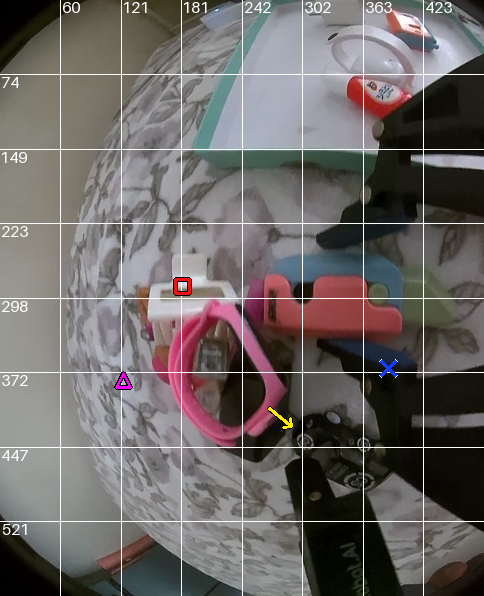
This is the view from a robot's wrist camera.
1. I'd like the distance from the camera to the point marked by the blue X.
66 mm.
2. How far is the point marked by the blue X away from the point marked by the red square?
112 mm.
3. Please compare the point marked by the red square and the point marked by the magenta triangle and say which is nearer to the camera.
The point marked by the red square.
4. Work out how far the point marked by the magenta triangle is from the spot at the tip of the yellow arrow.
194 mm.
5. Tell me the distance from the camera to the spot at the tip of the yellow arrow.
135 mm.
